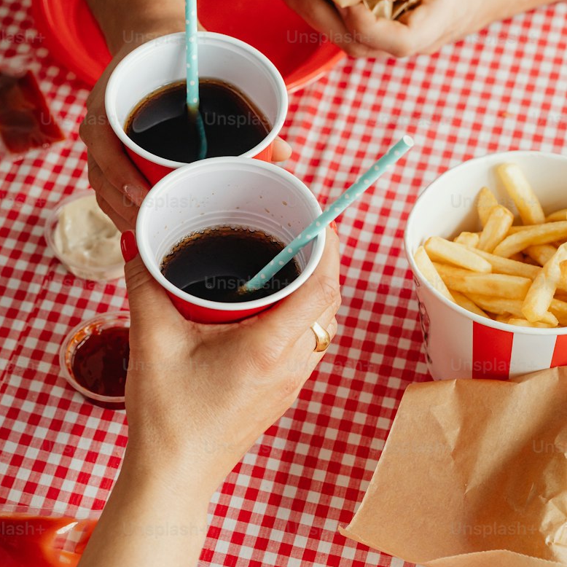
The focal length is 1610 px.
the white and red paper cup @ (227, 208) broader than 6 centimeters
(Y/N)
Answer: Y
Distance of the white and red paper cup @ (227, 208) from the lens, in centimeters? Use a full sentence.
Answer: From the viewpoint of this photo, the white and red paper cup @ (227, 208) is 79.3 centimeters away.
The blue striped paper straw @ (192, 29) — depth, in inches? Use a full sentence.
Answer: From the viewpoint of this photo, the blue striped paper straw @ (192, 29) is 31.9 inches away.
